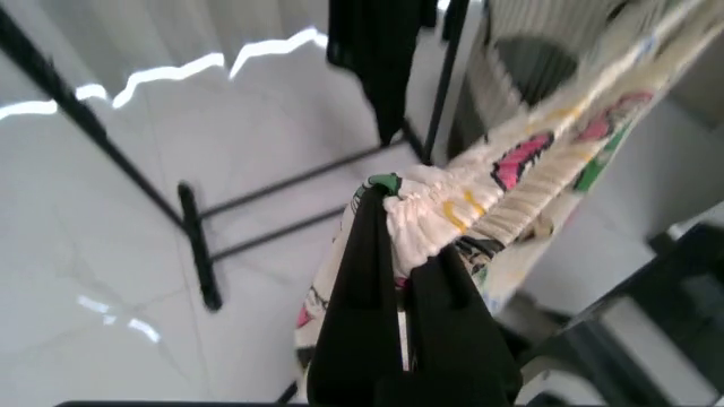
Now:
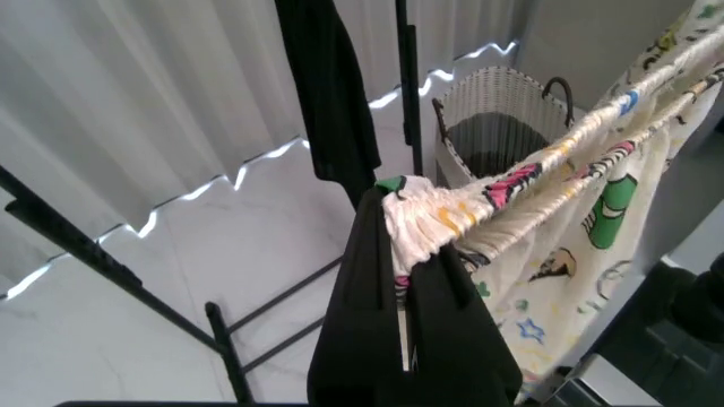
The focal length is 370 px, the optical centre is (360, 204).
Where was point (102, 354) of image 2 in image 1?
[59, 216]
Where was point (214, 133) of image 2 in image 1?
out of view
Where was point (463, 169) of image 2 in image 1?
[502, 81]
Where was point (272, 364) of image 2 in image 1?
[244, 259]
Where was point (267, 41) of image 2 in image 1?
out of view
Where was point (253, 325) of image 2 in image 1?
[229, 216]
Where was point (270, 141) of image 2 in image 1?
[280, 28]
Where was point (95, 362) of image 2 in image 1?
[51, 223]
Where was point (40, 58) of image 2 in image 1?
out of view
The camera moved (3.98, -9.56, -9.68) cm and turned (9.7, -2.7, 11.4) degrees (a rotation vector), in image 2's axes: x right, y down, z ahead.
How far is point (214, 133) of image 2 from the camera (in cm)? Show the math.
In image 1: out of view, so can't triangulate
Estimated depth ≈ 142.5 cm
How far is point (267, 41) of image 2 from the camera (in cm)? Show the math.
In image 1: out of view, so can't triangulate
Estimated depth ≈ 131.7 cm
